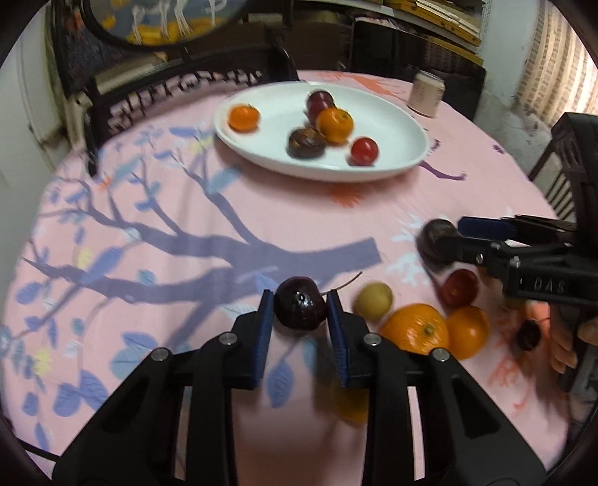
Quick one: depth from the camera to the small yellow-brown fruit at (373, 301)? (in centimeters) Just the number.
13
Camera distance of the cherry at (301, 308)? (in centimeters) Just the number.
11
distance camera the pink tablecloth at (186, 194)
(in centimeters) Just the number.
19
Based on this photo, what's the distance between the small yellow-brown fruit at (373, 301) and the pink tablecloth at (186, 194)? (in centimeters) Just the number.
18
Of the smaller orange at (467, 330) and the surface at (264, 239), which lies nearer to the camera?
smaller orange at (467, 330)
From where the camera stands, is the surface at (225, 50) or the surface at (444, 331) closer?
surface at (444, 331)
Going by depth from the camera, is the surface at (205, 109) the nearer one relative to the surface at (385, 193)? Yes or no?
No
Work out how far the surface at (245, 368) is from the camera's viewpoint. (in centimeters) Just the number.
7
